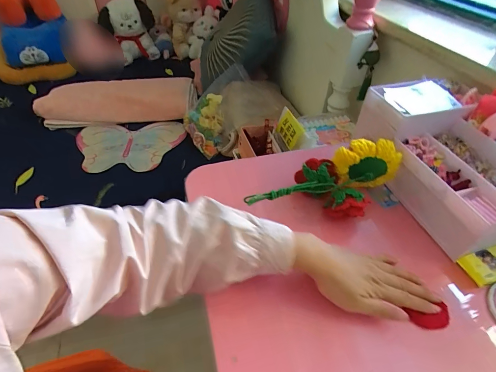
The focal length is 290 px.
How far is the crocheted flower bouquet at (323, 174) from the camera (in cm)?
45.3
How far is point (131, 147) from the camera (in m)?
0.99
